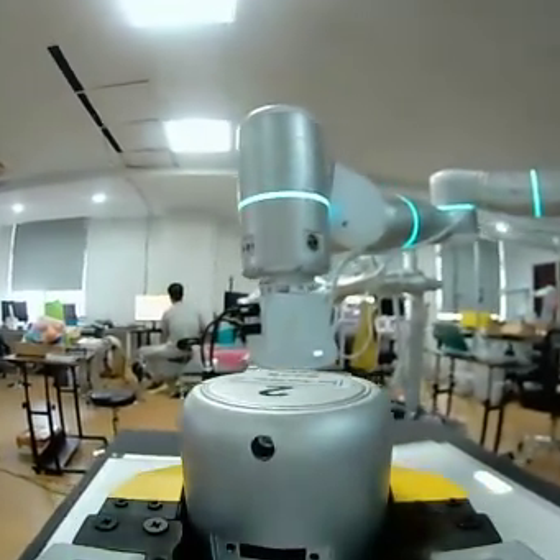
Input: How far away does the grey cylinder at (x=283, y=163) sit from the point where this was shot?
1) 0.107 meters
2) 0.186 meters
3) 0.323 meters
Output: 3
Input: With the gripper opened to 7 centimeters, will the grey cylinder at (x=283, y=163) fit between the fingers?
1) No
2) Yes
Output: 1
